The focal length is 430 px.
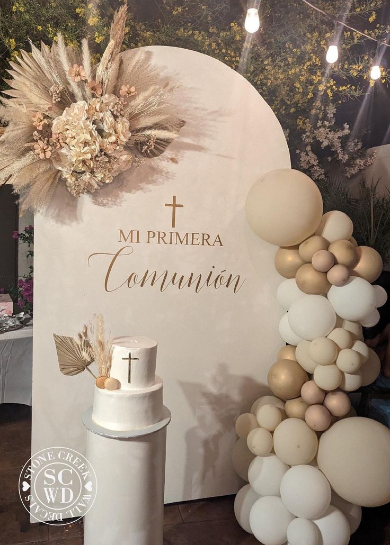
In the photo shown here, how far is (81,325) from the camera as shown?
2092 mm

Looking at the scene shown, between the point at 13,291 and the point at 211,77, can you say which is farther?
the point at 13,291

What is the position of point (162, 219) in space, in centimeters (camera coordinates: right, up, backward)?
(-16, 26, -214)

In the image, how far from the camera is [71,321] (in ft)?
6.81

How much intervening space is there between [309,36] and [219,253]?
7.32ft

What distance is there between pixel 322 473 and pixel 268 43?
3.09 m

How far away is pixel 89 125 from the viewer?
1778 millimetres

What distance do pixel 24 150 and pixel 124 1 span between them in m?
1.92

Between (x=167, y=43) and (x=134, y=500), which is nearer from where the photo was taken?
(x=134, y=500)

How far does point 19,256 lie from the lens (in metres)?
4.39

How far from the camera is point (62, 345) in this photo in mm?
1847

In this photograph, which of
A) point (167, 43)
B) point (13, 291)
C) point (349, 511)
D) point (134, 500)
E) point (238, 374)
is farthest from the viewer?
point (13, 291)

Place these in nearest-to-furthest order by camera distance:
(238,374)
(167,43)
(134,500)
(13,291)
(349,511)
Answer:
(134,500) < (349,511) < (238,374) < (167,43) < (13,291)

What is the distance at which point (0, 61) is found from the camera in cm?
303

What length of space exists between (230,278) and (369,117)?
214 centimetres

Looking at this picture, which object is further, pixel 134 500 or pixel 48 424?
pixel 48 424

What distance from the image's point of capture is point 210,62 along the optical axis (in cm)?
213

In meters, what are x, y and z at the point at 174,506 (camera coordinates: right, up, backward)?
(-0.11, -1.27, -2.31)

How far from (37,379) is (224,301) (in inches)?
39.7

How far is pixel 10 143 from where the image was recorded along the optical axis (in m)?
1.81

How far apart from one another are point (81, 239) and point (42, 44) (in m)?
0.84

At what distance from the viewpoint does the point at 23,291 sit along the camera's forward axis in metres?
3.68

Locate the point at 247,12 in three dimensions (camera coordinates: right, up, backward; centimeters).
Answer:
(41, 201, -330)
